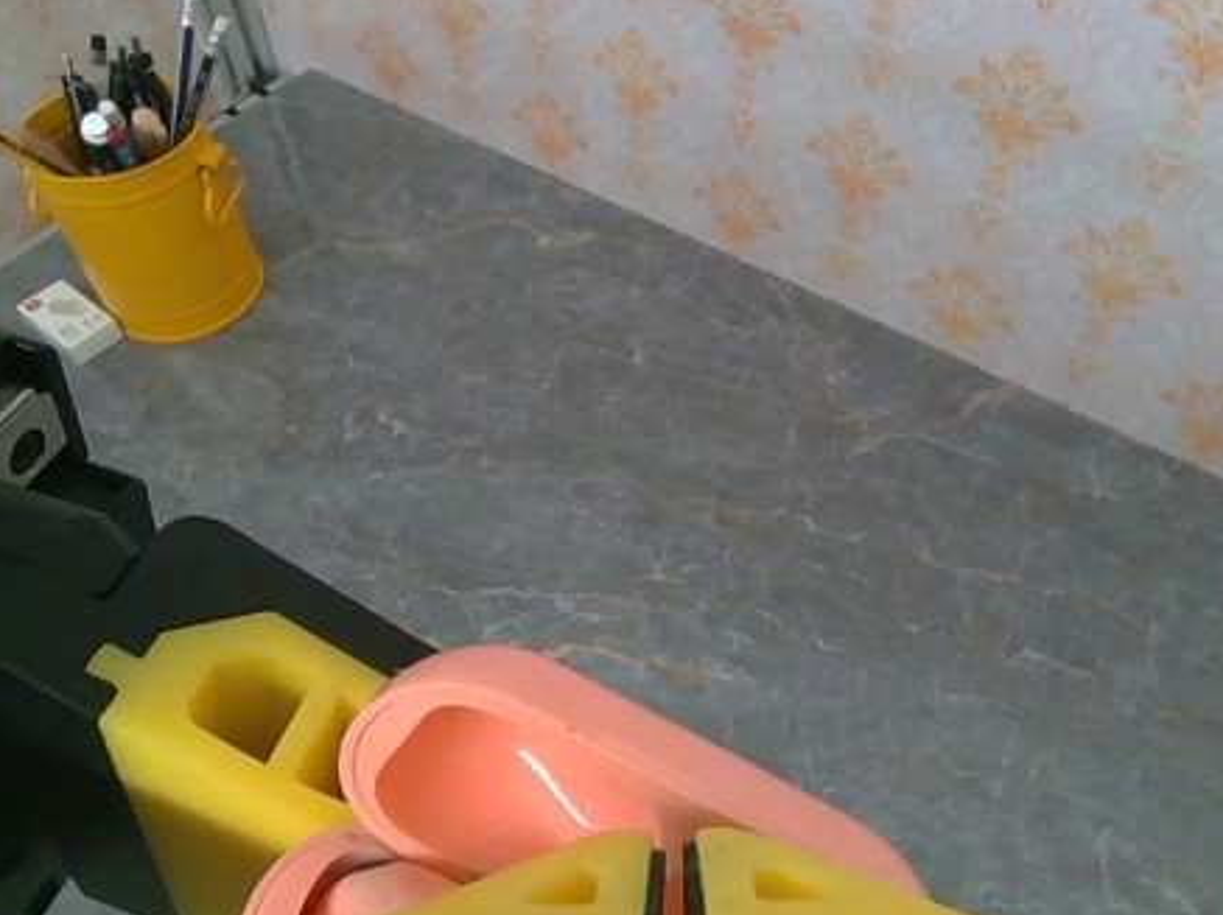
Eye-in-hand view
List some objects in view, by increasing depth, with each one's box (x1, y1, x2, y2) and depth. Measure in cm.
yellow bucket: [25, 98, 266, 344], 57.8 cm
black pen: [129, 36, 174, 129], 58.2 cm
white small box: [17, 280, 123, 364], 62.4 cm

